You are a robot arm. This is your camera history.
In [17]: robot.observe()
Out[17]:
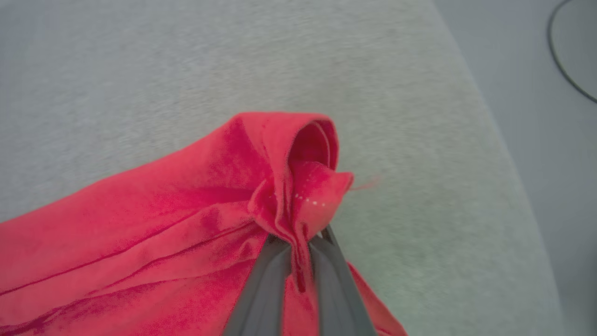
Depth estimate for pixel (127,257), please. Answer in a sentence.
Pixel (127,257) is at a depth of 13.0 centimetres.
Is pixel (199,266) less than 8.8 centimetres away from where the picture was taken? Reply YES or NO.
NO.
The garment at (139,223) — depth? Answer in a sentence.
Looking through the camera, the garment at (139,223) is about 13.6 centimetres away.
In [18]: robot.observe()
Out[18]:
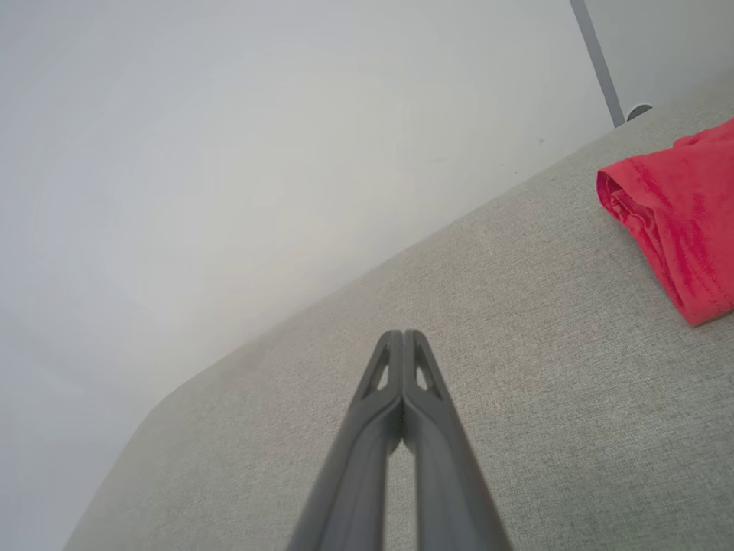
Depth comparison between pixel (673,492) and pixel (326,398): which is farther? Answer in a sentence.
Between pixel (673,492) and pixel (326,398), the one lying at greater depth is pixel (326,398).
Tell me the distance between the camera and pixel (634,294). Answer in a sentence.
Measured from the camera, pixel (634,294) is 20.6 centimetres away.
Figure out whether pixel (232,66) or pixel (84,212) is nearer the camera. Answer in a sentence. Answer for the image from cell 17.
Of pixel (84,212) and pixel (232,66), the one in front from the camera's view is pixel (84,212).
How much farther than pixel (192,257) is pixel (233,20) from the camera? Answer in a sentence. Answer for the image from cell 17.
The extra depth of pixel (233,20) over pixel (192,257) is 5.2 centimetres.
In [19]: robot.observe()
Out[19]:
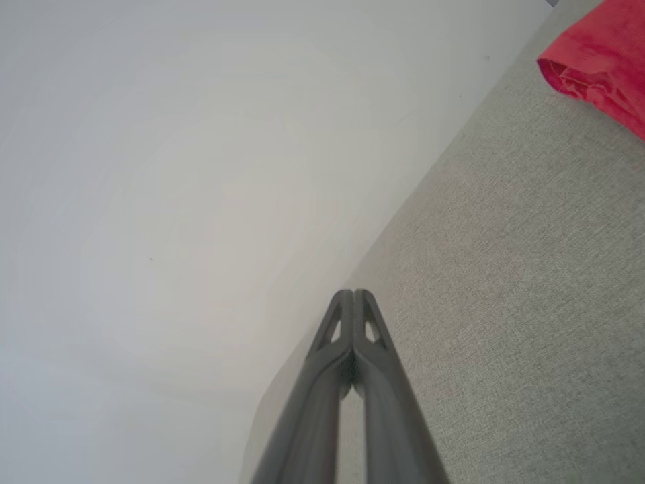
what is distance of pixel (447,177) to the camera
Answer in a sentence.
Pixel (447,177) appears at a camera distance of 32.3 centimetres.
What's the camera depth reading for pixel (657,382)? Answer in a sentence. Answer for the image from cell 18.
The picture puts pixel (657,382) at a depth of 16.9 centimetres.
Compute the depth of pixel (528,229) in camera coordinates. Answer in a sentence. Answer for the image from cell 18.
The estimated depth of pixel (528,229) from the camera is 31.2 centimetres.
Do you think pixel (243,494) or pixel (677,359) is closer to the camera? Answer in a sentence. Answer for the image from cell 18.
Of pixel (677,359) and pixel (243,494), the one nearer the lens is pixel (677,359).
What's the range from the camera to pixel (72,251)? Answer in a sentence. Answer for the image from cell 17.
Pixel (72,251) lies at roughly 13.4 centimetres from the camera.
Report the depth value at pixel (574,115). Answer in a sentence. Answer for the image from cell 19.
From where the picture was taken, pixel (574,115) is about 20.1 centimetres away.
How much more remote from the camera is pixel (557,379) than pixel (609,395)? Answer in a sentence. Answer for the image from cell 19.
Pixel (557,379) is farther from the camera than pixel (609,395) by 2.2 centimetres.
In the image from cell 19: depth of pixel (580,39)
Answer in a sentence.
The camera is separated from pixel (580,39) by 16.8 centimetres.
